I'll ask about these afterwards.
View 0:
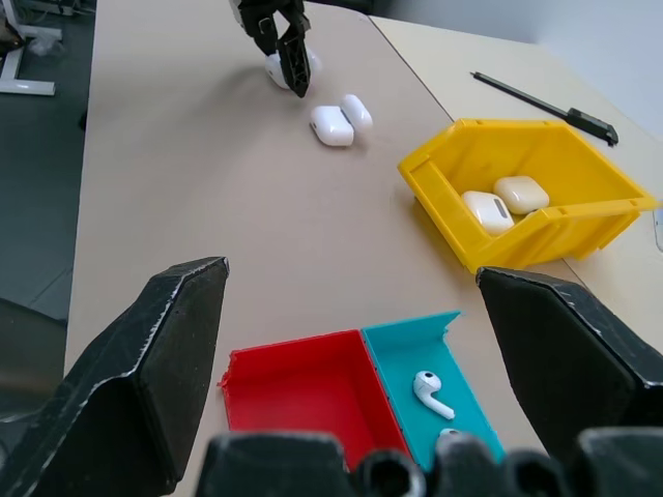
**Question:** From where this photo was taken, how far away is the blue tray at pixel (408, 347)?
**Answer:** roughly 26.5 centimeters

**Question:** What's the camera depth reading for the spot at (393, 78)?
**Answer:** roughly 54.3 centimeters

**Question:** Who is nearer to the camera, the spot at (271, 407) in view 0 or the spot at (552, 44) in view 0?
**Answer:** the spot at (271, 407) in view 0

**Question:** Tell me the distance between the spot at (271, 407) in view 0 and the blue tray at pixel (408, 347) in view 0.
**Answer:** roughly 9.8 centimeters

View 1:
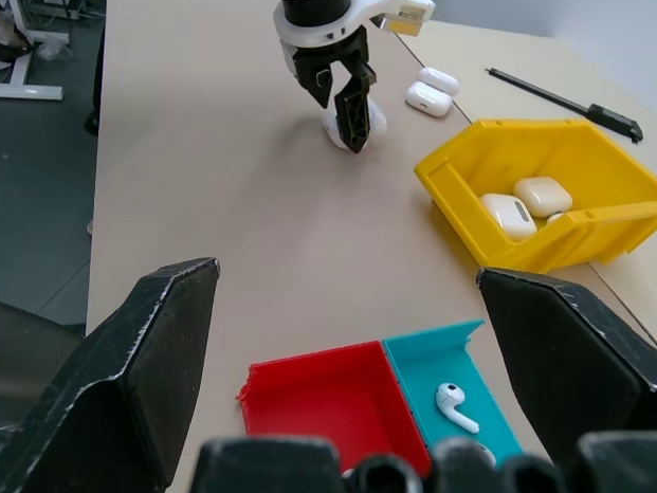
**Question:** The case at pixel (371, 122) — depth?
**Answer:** roughly 38.9 centimeters

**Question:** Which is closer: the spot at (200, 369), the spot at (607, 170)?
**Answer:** the spot at (200, 369)

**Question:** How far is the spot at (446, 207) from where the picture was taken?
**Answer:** roughly 32.8 centimeters

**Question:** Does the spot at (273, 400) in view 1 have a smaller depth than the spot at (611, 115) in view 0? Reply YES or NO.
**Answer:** YES

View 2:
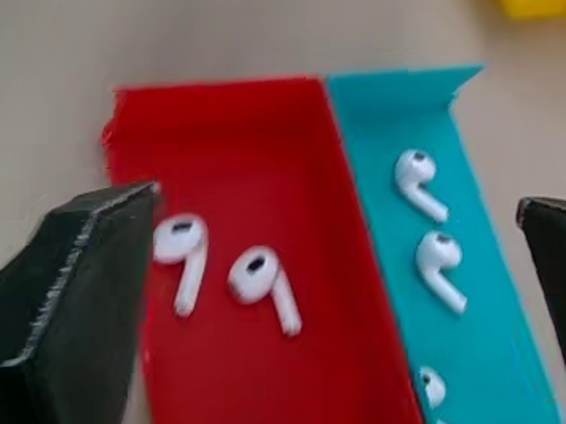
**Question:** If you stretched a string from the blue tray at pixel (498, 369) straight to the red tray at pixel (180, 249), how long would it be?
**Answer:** roughly 12.9 centimeters

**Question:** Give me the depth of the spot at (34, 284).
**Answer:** roughly 6.7 centimeters

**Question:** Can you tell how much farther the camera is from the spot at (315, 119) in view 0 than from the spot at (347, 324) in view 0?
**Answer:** roughly 13.5 centimeters

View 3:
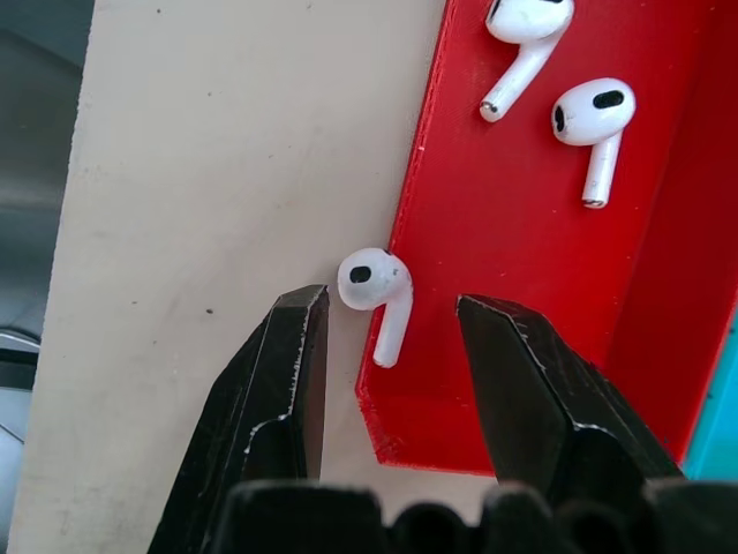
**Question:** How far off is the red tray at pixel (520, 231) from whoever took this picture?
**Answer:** roughly 12.1 centimeters

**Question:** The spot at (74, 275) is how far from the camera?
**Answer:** roughly 11.1 centimeters

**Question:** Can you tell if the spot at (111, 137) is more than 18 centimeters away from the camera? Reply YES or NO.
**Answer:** NO

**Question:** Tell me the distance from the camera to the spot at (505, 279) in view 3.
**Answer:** roughly 12.3 centimeters

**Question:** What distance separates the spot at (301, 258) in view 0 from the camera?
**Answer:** roughly 29.6 centimeters

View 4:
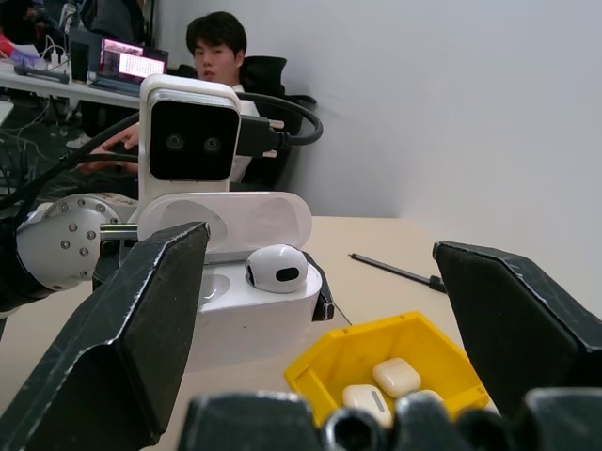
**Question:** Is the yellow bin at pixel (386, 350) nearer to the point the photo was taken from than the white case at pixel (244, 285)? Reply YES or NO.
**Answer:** NO

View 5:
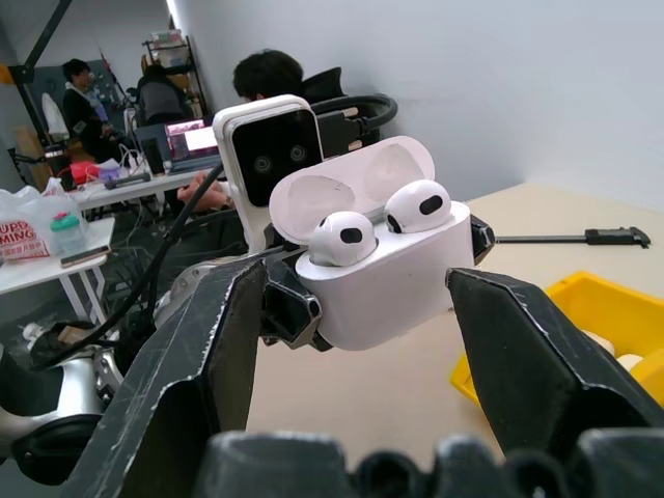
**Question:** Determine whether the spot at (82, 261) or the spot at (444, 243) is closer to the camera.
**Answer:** the spot at (444, 243)

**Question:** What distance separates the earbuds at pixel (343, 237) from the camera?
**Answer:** roughly 11.6 centimeters

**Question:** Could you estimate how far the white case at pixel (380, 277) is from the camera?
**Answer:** roughly 11.6 centimeters

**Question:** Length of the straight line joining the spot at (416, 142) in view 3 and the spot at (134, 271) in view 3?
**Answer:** roughly 7.8 centimeters

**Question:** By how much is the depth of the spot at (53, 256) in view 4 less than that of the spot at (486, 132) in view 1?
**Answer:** 8.6 centimeters

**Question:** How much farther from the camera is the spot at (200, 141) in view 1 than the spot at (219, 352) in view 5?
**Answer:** 29.3 centimeters

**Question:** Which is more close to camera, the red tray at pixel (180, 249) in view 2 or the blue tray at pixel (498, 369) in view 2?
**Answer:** the red tray

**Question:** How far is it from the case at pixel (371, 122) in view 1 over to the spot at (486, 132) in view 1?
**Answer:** roughly 10.4 centimeters

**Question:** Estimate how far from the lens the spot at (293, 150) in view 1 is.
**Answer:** roughly 37.9 centimeters

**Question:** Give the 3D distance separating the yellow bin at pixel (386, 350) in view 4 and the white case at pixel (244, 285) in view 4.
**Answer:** roughly 31.8 centimeters

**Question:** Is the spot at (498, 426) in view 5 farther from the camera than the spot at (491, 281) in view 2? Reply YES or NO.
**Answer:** NO

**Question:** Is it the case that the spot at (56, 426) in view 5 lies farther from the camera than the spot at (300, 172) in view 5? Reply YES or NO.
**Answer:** YES

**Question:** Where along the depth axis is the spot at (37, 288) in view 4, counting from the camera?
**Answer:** roughly 26.3 centimeters

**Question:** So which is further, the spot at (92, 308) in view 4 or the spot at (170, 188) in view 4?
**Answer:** the spot at (170, 188) in view 4

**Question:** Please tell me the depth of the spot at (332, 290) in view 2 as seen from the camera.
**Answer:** roughly 22.7 centimeters

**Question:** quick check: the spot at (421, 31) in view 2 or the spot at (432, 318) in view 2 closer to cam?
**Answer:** the spot at (432, 318) in view 2

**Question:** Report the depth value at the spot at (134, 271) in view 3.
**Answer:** roughly 11.3 centimeters

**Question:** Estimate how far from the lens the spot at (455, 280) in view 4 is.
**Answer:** roughly 9.2 centimeters

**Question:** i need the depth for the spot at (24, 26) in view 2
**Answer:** roughly 22.7 centimeters

